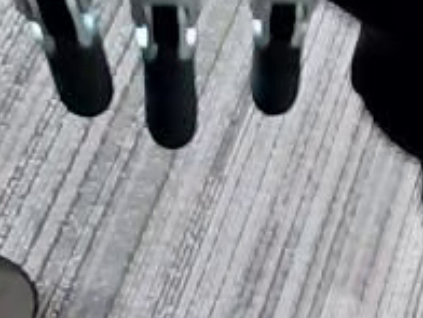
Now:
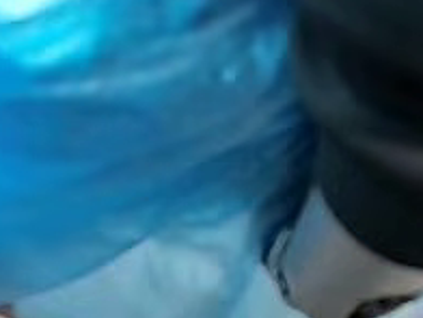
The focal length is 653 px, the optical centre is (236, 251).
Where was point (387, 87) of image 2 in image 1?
on the gripper
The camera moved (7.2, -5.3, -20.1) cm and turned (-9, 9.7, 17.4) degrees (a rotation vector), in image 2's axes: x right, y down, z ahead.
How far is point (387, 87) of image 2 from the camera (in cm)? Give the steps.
Match in image 1: it moves with the camera, so can't triangulate
Depth ≈ 6.3 cm
